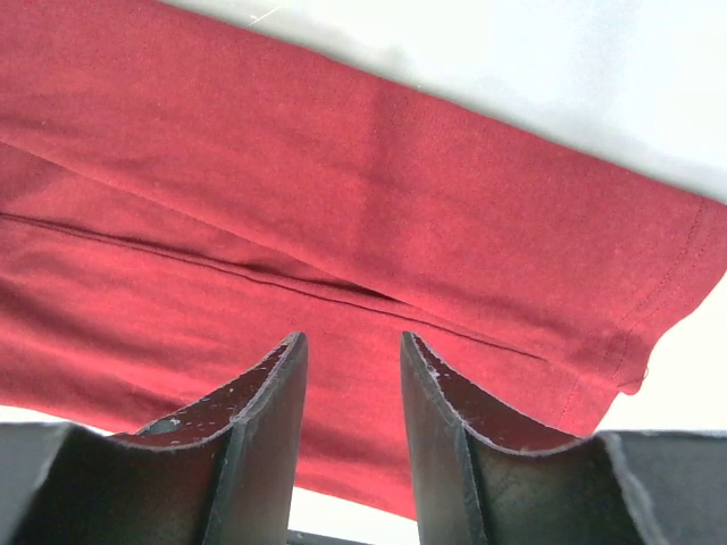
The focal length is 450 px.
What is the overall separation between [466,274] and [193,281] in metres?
0.137

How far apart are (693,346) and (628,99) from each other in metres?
0.131

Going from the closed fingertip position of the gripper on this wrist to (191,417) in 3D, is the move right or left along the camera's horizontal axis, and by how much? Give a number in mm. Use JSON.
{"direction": "left", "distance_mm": 26}

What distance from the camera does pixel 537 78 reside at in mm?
186

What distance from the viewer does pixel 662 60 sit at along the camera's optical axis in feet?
0.590

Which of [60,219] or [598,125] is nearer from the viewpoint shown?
[598,125]

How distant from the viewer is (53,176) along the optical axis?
0.213 m

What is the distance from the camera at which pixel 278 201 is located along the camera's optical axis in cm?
20.9

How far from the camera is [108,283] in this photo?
23.2cm

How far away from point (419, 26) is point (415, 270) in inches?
4.17

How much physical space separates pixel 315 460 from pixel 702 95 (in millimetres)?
263

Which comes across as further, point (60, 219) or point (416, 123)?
point (60, 219)

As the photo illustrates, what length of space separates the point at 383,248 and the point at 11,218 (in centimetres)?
18.9

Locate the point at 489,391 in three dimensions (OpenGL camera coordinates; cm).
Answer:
(6.7, -6.2, -23.9)

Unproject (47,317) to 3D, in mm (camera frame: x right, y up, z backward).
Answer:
(-173, -22, -241)

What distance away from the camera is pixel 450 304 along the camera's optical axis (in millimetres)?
219

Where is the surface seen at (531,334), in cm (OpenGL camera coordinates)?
(8.3, -2.9, -21.9)

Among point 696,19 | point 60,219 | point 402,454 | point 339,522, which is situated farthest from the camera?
point 339,522

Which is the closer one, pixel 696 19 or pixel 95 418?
pixel 696 19

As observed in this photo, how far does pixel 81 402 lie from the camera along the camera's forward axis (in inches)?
10.30

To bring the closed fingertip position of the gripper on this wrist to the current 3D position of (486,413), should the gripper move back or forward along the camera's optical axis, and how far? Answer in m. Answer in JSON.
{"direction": "back", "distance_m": 0.068}

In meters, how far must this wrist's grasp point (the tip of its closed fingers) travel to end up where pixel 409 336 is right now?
0.022

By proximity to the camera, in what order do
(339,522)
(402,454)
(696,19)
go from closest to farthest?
1. (696,19)
2. (402,454)
3. (339,522)

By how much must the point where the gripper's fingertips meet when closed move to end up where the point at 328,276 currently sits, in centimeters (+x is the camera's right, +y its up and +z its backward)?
(-1.4, 2.0, -7.4)

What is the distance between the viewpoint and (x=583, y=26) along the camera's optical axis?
0.582 feet

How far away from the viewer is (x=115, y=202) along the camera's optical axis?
0.217m

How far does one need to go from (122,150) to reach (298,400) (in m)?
0.157
